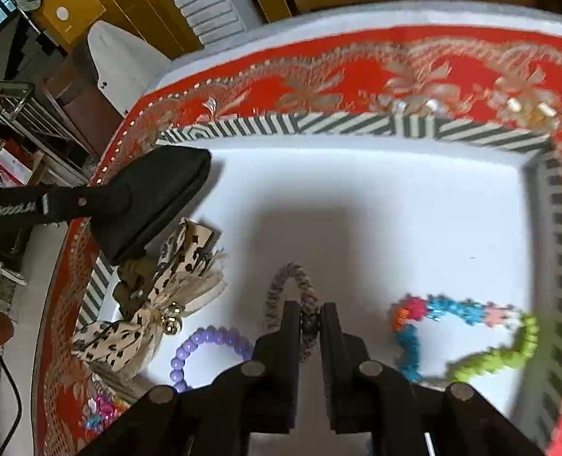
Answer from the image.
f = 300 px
Depth of the surface at (310, 421) from the viewer? Use cm.
14.1 centimetres.

Camera-to-surface at (176, 203) range? Use cm.
20.4 centimetres.

What distance separates the surface at (251, 401) from the camera? Use cm.
7.1 centimetres.

Please tell me whether the surface at (390, 413) or the surface at (349, 313) is farther from the camera.
The surface at (349, 313).

